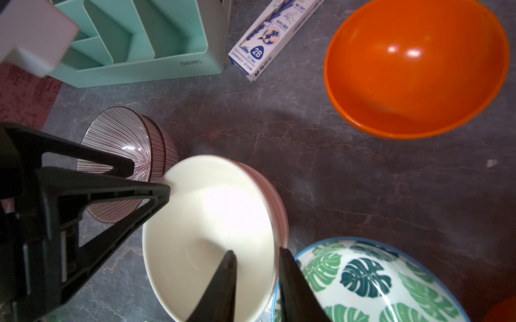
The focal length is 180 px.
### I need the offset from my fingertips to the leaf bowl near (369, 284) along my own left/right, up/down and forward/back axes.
Approximately 9.9cm to the right, 7.4cm down and 3.3cm forward.

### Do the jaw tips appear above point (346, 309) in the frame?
Yes.

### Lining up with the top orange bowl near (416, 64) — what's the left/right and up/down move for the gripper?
Slide 14.2cm to the right and 8.6cm up.

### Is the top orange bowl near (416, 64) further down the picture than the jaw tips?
No.

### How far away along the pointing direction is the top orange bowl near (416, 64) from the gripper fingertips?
Roughly 11.7cm.

